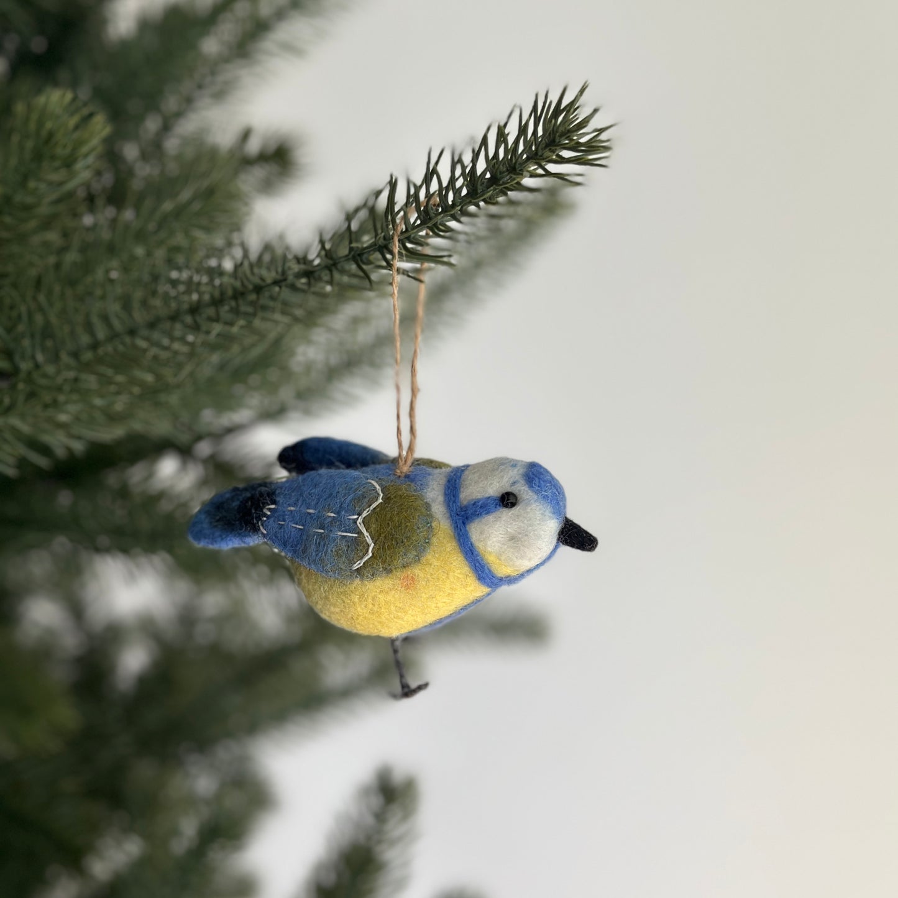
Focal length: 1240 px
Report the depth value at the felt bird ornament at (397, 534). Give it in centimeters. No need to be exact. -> 33
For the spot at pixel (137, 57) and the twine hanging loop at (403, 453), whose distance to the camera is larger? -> spot at pixel (137, 57)
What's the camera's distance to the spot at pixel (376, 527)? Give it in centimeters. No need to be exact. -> 33
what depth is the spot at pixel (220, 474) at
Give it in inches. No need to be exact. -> 20
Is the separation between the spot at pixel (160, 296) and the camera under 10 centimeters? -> No.
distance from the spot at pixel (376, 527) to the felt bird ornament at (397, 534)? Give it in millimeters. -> 6
